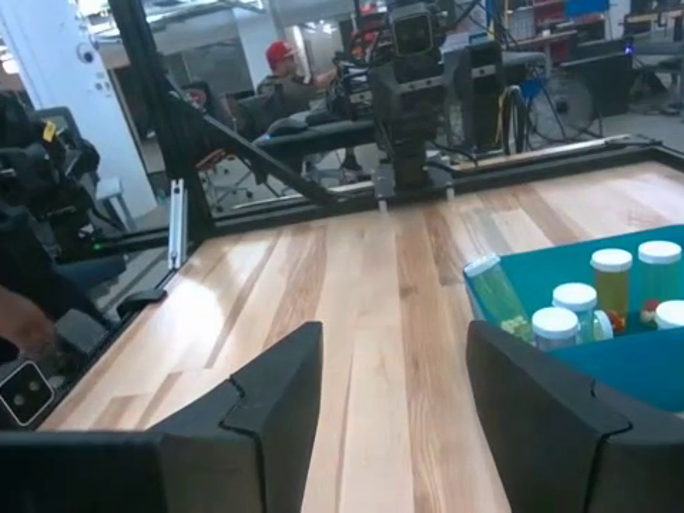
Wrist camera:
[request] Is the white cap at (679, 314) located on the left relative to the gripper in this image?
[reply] no
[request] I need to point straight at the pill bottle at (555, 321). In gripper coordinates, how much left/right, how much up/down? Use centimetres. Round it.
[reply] It's 11 centimetres right and 8 centimetres down.
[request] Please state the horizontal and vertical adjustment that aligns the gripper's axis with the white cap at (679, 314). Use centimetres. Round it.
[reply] Shift 18 centimetres right and 7 centimetres down.
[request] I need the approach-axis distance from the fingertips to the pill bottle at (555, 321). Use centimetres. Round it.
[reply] The pill bottle at (555, 321) is 15 centimetres ahead.
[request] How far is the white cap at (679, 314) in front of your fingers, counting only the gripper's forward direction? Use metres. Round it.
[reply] That'd be 0.14 metres.
